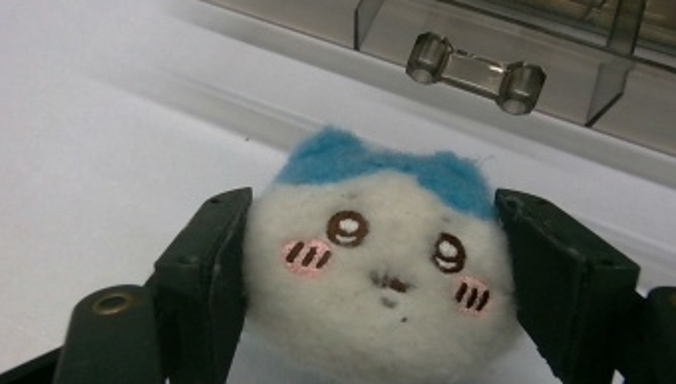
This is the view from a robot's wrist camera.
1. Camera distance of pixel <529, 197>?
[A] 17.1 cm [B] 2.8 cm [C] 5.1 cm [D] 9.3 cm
D
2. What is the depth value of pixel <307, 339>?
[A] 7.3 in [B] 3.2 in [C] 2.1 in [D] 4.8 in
B
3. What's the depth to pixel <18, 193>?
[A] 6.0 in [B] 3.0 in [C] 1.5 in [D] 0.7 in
A
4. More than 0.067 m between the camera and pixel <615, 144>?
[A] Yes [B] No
A
